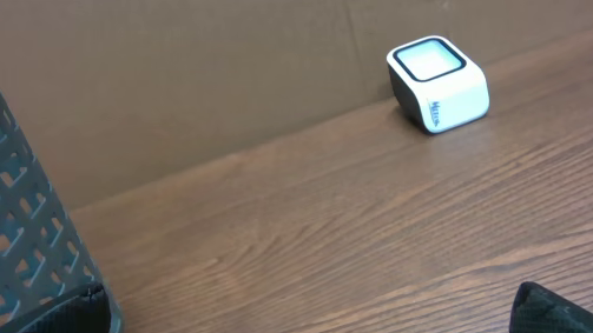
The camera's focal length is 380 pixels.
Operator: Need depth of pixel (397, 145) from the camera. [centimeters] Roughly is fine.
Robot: approx. 49 cm
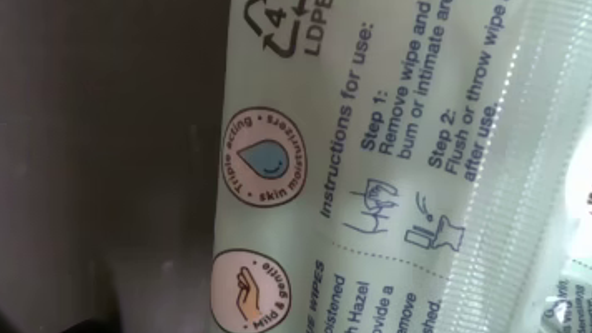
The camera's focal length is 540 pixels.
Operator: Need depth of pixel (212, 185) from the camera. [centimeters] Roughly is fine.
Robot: approx. 10 cm
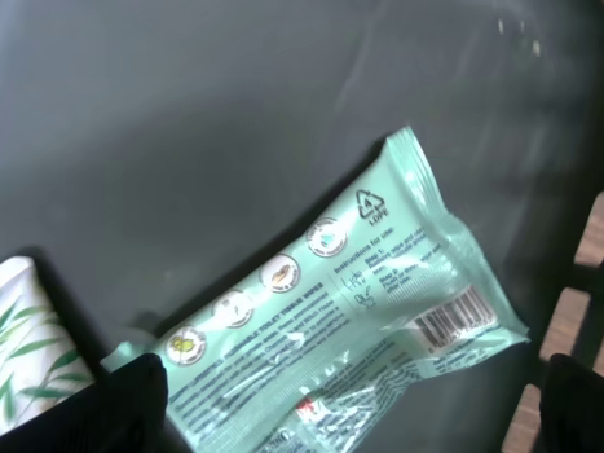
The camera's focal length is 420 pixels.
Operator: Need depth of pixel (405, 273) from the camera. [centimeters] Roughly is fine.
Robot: approx. 14 cm
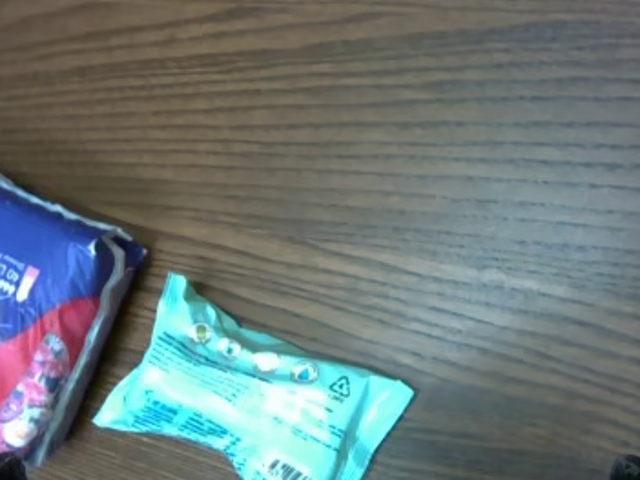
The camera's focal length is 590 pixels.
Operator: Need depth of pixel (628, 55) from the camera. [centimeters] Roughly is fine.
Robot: approx. 27 cm
